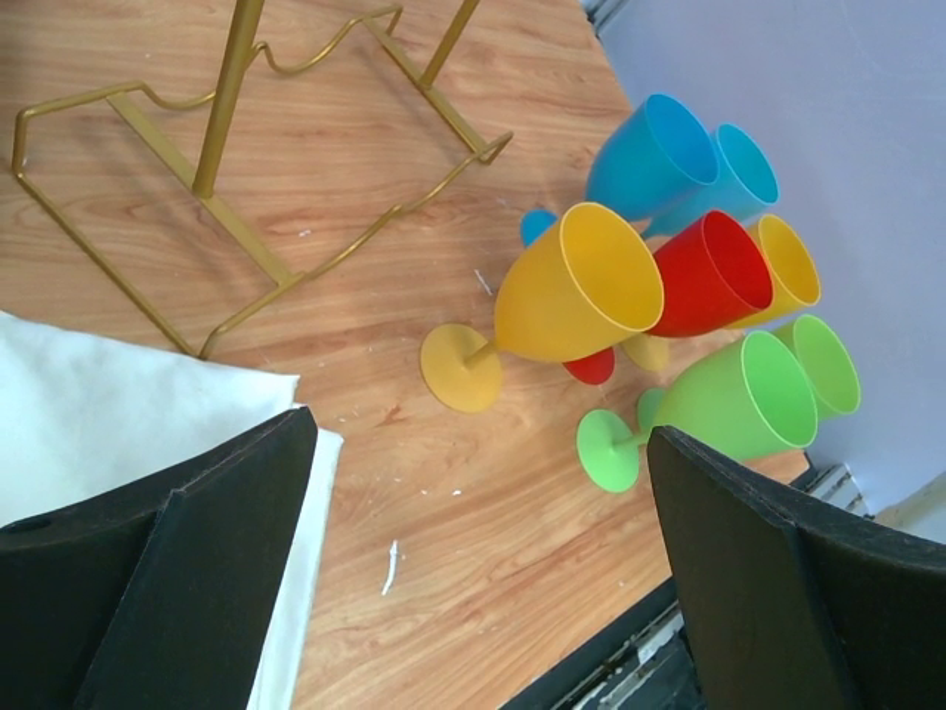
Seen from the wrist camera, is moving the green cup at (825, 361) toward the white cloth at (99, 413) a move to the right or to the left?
left
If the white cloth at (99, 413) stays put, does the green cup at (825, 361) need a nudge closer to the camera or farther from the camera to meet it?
closer
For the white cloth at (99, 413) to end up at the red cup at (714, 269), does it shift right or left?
right
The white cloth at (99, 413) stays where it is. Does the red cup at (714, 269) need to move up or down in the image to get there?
down
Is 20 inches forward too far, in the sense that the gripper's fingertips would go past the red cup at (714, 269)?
yep
